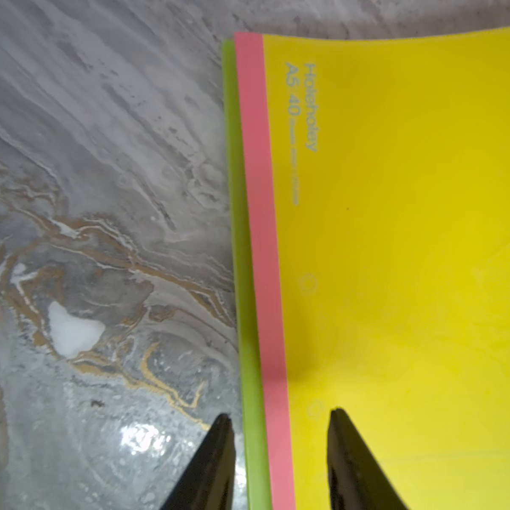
(1) Which way would a fan aimed from the yellow notebook at 457,167 at the pink strip at 247,41 push the air, left or right as seen by the camera?
Solution: left
(2) To help a person at the camera spot the yellow notebook at 457,167, should I tell them it's left or right of the pink strip at 247,41?
Solution: right
(3) If you swept your eyes down from the top edge of the picture, which of the pink strip at 247,41 or the yellow notebook at 457,167 would you come to first?
Solution: the pink strip
